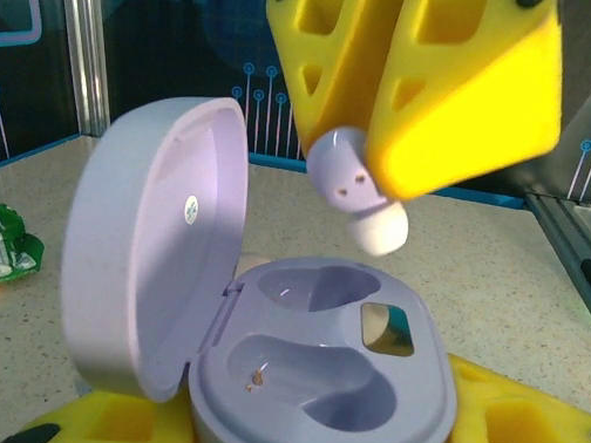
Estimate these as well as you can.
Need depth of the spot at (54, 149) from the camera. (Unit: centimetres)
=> Its depth is about 68.3cm.
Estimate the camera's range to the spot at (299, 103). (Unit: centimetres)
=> 9.0cm.
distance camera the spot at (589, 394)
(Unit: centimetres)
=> Around 32.2cm.
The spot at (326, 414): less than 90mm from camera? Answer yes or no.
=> yes
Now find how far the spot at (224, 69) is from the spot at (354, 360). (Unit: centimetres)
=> The distance is about 72.0cm.
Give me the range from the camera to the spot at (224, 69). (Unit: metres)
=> The spot at (224, 69) sits about 0.728m away.
